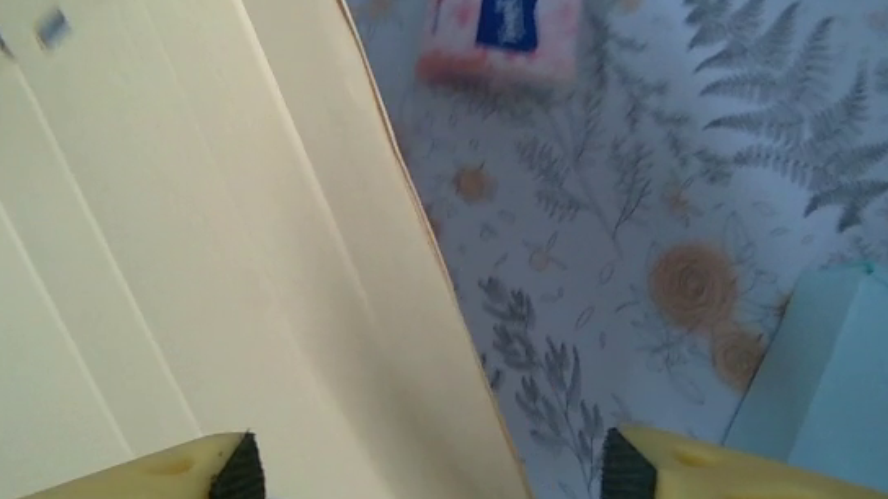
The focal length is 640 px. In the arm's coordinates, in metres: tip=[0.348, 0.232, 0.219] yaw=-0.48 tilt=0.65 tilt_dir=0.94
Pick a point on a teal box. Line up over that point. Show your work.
Teal box: at (862, 390)
Spot straight below the gripper: (380, 387)
Offset right in the picture ≈ 0.202 m
Offset up in the picture ≈ -0.005 m
Picture right, in the arm's axes = (cos(yaw), sin(yaw)) = (cos(-0.48), sin(-0.48)) = (0.887, -0.462)
Picture up, in the arm's axes = (-sin(yaw), cos(yaw)) = (0.462, 0.887)
Move = offset right × picture right + offset up × picture up = 0.202 × (0.887, -0.462) + (-0.005) × (0.462, 0.887) = (0.177, -0.098) m
New position = tip + move = (0.348, 0.232) + (0.177, -0.098) = (0.525, 0.134) m
Distance to move = √(0.177² + (-0.098)²) = 0.202 m
Lined up already (within 0.02 m)? 0.202 ≥ 0.02, so no
